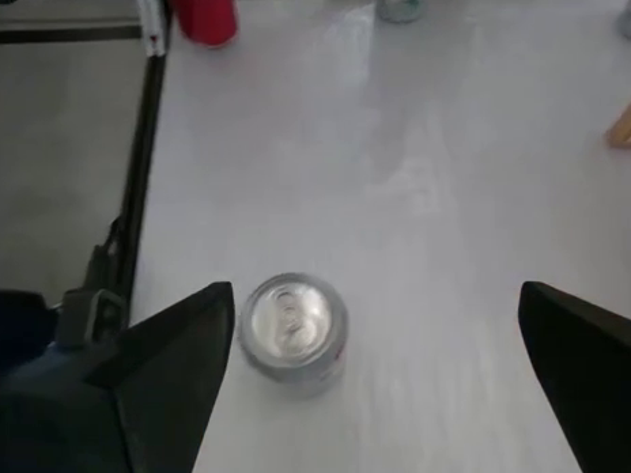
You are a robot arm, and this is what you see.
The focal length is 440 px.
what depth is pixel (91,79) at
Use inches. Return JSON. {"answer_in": 64.2}
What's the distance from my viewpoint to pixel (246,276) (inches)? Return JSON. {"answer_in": 15.4}
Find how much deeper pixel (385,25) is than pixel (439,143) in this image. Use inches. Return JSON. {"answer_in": 3.0}
